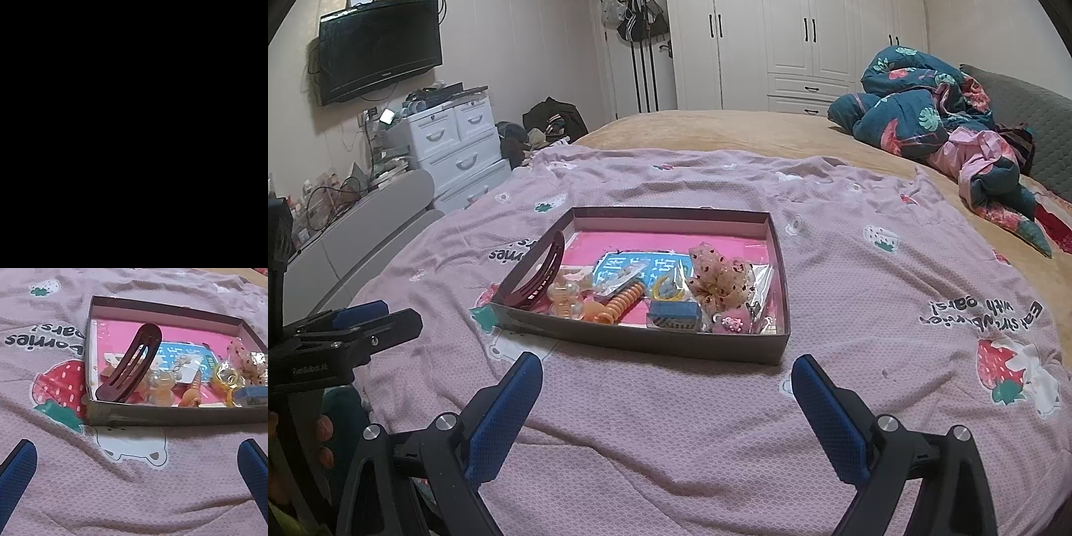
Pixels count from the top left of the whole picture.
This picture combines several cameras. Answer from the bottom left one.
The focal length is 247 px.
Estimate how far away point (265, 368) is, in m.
0.337
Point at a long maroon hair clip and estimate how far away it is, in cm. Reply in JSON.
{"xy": [128, 364], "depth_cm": 27.4}
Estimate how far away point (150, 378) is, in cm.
29.2
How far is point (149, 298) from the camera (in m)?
0.486
